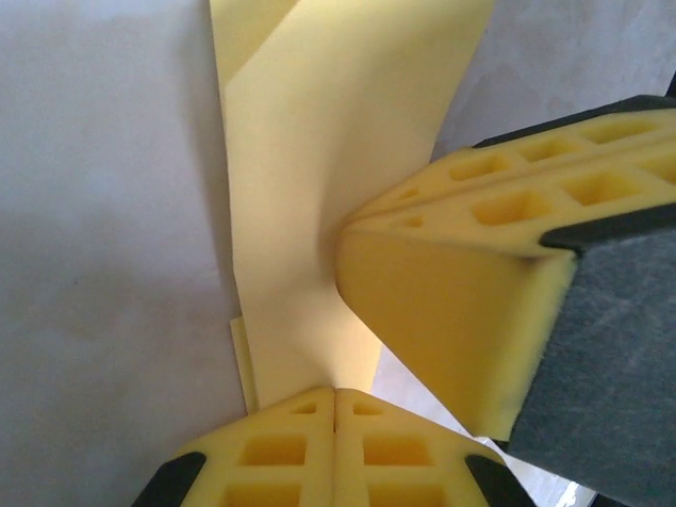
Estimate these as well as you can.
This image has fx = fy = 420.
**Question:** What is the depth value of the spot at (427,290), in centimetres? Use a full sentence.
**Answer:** The distance from the camera to the spot at (427,290) is 6.3 centimetres.

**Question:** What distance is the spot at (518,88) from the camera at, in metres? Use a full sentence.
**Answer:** In camera coordinates, the spot at (518,88) has a depth of 0.119 metres.

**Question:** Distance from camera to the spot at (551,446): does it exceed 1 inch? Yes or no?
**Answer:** yes

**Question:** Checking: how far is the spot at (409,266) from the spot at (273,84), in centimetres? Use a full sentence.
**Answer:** The segment joining the spot at (409,266) and the spot at (273,84) has a length of 3.6 centimetres.

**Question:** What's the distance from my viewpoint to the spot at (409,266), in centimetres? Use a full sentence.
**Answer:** Looking through the camera, the spot at (409,266) is about 6.5 centimetres away.

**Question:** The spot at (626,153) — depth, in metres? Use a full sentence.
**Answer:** From the lens, the spot at (626,153) is about 0.066 metres away.

